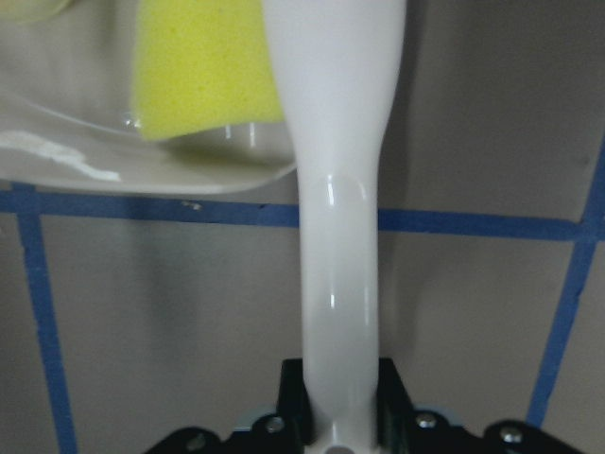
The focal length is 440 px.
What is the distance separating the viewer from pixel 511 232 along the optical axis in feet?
0.62

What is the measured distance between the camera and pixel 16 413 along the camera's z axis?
22.1cm

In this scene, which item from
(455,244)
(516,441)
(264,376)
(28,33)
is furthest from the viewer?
(264,376)

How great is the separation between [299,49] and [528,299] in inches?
6.12

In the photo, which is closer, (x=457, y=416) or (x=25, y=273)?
(x=25, y=273)

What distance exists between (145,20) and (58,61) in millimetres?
37

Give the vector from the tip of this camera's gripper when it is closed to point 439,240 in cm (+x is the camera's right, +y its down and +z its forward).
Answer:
(4.6, -5.2, 2.9)

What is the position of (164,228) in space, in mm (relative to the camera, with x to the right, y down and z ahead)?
(-60, 0, 187)

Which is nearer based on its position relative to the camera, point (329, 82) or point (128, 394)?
point (329, 82)

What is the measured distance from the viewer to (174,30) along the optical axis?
0.15m

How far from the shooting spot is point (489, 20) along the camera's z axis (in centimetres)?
16.0

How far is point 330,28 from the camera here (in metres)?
0.11

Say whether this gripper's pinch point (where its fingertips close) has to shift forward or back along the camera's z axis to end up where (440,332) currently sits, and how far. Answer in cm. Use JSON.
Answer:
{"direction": "forward", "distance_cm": 4.5}

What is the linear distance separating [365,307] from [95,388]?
160 millimetres

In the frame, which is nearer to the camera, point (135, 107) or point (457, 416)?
point (135, 107)

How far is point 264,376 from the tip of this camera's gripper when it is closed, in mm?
64

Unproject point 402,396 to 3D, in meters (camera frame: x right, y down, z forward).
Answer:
(0.029, 0.049, 0.129)

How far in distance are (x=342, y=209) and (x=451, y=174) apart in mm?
78

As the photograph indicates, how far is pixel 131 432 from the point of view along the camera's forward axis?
0.740 ft

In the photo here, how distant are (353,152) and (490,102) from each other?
0.08 meters

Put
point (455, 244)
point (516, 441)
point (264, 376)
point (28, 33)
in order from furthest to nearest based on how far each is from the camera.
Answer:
1. point (264, 376)
2. point (455, 244)
3. point (28, 33)
4. point (516, 441)

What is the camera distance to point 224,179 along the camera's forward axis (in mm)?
175

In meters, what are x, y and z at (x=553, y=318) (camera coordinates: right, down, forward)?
(0.116, 0.042, 0.203)

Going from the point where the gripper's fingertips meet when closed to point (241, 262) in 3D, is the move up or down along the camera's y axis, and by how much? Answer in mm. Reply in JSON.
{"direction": "up", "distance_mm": 43}

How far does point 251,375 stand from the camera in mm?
213

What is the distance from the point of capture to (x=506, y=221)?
0.19 meters

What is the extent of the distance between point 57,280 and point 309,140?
142 mm
